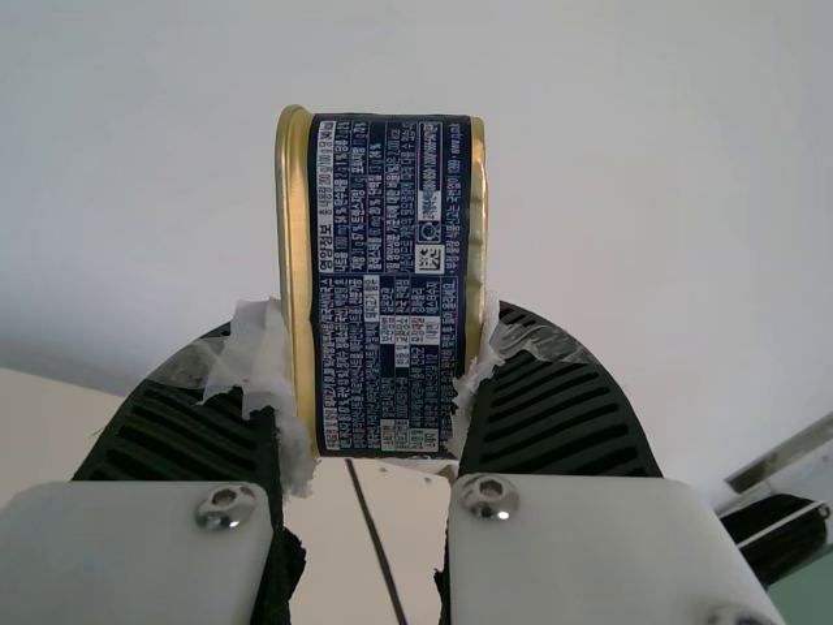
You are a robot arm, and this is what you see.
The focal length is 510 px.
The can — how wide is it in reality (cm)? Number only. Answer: 4.6
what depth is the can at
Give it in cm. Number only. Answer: 11.1
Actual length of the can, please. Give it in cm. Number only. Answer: 7.7
